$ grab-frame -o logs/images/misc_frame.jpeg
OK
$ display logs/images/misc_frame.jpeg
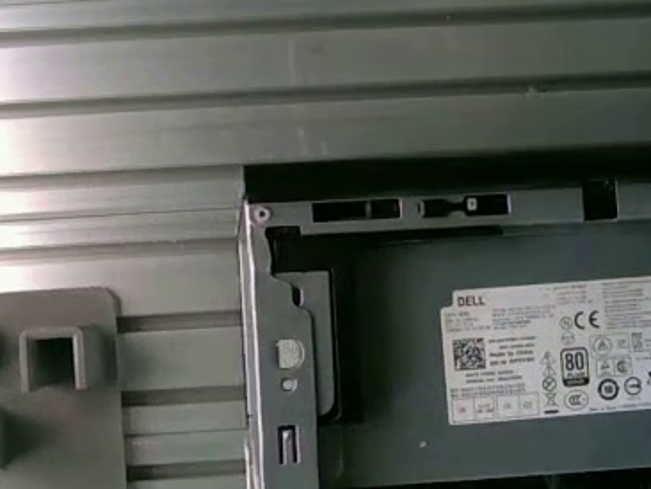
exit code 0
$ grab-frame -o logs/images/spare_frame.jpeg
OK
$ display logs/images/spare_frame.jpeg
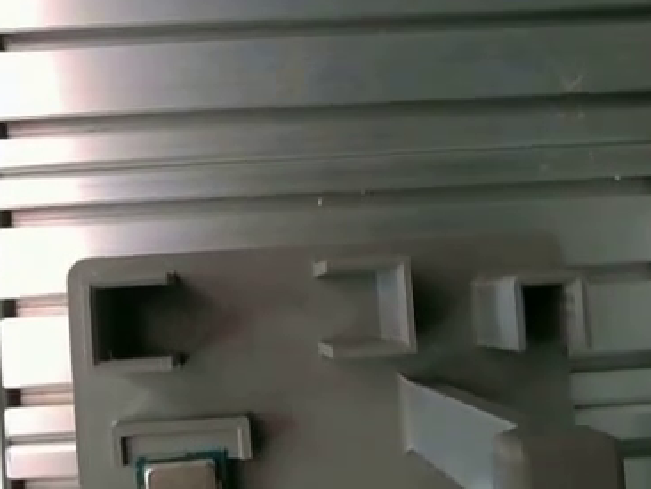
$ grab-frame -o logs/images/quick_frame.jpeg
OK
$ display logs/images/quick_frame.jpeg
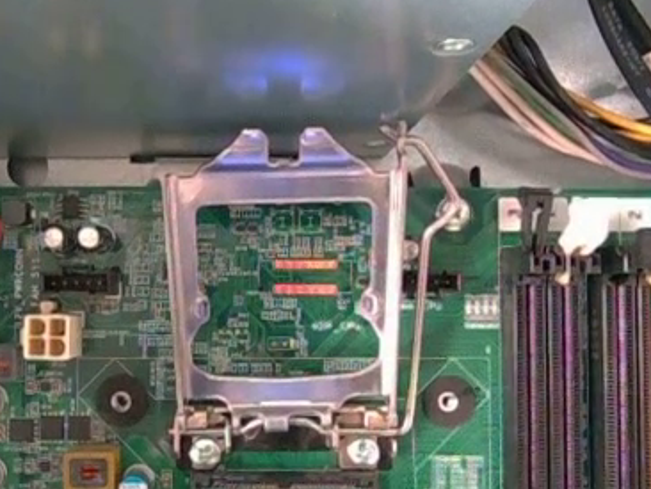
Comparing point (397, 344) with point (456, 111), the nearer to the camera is point (397, 344).
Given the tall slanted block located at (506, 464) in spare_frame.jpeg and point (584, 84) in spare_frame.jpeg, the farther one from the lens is point (584, 84) in spare_frame.jpeg.
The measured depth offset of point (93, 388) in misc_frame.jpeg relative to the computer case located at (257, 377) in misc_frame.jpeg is one hundred fifty-one millimetres.
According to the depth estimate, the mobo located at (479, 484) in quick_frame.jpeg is one hundred sixty-five millimetres from the camera.
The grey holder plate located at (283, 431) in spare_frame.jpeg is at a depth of three hundred three millimetres.
